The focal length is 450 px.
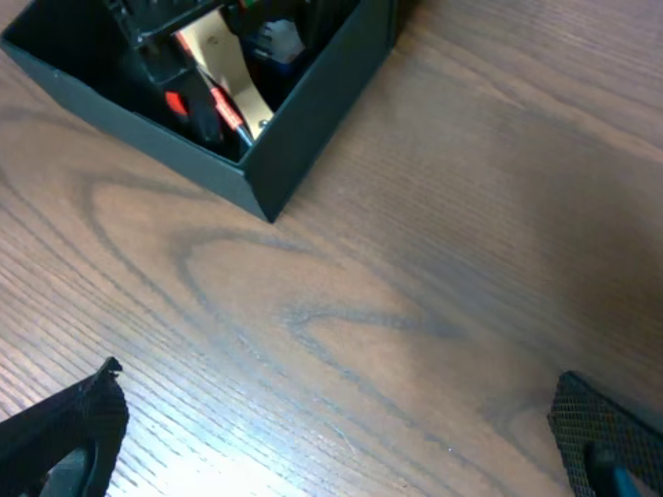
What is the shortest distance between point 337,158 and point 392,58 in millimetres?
101

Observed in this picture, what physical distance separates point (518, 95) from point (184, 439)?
0.34 m

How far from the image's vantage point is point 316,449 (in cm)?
27.0

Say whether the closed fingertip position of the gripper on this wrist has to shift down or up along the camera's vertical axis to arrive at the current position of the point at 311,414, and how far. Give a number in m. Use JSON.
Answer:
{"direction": "down", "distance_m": 0.068}

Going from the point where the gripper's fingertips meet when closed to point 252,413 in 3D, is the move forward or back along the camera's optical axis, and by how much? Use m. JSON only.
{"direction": "forward", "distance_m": 0.184}

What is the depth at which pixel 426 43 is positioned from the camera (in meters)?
0.36

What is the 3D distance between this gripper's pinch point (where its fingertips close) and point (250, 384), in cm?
20.3

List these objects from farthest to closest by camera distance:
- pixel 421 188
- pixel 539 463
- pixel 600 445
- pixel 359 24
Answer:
pixel 421 188 > pixel 359 24 > pixel 539 463 > pixel 600 445

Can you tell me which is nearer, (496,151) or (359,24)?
(359,24)

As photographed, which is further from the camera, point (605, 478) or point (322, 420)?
point (322, 420)

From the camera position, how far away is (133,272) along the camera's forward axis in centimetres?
31.2

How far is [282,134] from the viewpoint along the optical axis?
0.884 feet

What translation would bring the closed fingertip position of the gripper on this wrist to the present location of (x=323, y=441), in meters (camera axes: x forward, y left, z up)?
(0.177, 0.005, -0.082)

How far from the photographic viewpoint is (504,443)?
0.27 meters

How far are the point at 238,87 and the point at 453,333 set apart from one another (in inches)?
8.69

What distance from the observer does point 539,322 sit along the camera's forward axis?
288mm

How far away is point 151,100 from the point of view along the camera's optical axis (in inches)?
14.02

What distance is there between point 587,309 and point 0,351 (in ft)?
1.28

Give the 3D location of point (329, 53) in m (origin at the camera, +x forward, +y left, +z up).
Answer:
(0.271, 0.001, 0.119)

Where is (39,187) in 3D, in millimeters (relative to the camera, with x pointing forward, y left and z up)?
(337, 221, 47)

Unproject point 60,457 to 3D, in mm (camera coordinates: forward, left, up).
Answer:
(75, 45, -35)

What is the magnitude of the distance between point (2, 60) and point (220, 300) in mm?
293

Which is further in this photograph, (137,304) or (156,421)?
(137,304)

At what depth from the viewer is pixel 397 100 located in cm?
34.7

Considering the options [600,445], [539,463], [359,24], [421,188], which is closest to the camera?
[600,445]

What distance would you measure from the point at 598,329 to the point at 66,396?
0.30m

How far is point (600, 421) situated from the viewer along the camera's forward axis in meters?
0.08
